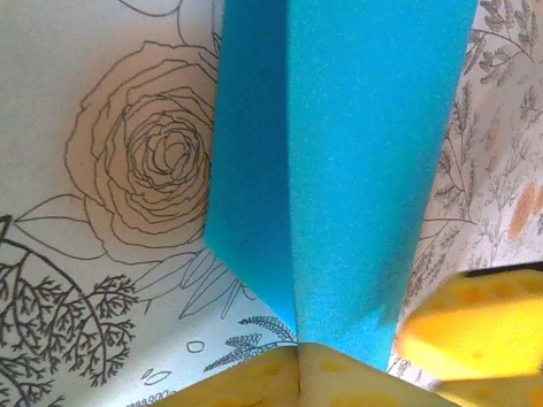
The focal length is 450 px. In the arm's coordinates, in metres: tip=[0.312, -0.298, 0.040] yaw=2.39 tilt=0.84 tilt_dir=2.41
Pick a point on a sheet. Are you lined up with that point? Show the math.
Sheet: at (356, 100)
Going straight down, the gripper lands at: (228, 320)
Gap right in the image ≈ 0.033 m
Gap up in the image ≈ 0.050 m
Image right, in the arm's axes = (cos(yaw), sin(yaw)) = (cos(2.39), sin(2.39)) = (-0.731, 0.683)
Image up, in the arm's axes = (-sin(yaw), cos(yaw)) = (-0.683, -0.731)
Move = gap right * image right + gap up * image up = 0.033 * (-0.731, 0.683) + 0.050 * (-0.683, -0.731) = (-0.058, -0.014) m
New position = tip + move = (0.312, -0.298) + (-0.058, -0.014) = (0.254, -0.312) m
Distance to move = sqrt((-0.058)^2 + (-0.014)^2) = 0.060 m
Lined up (within 0.02 m)? 0.060 >= 0.02, so no
